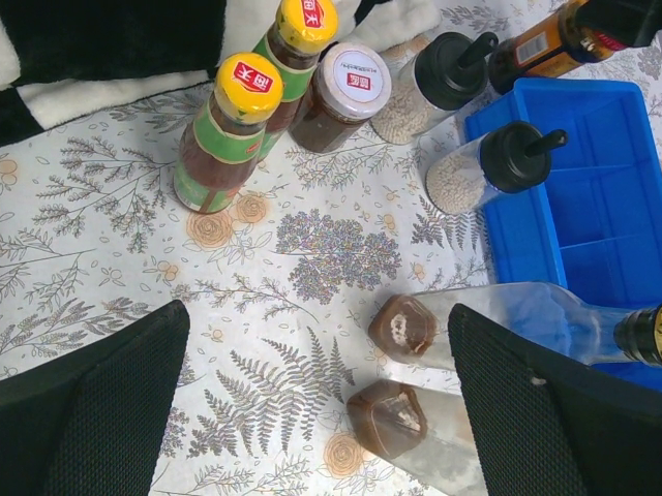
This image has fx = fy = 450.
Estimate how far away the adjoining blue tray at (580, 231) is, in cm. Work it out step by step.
Physical span ≈ 20.9 cm
Edge pixels: (485, 216), (661, 175)
Span in pixels = √((661 - 485)² + (216 - 175)²) = 181 px
Distance = focal length · physical span / span in pixels = 450 · 20.9 / 181 = 52.0 cm
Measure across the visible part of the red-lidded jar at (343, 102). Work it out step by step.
Physical span ≈ 10.2 cm
Edge pixels: (318, 152), (370, 49)
Span in pixels = √((370 - 318)² + (152 - 49)²) = 115 px
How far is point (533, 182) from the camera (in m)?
0.390
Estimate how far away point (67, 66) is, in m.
0.317
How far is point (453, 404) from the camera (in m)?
0.320
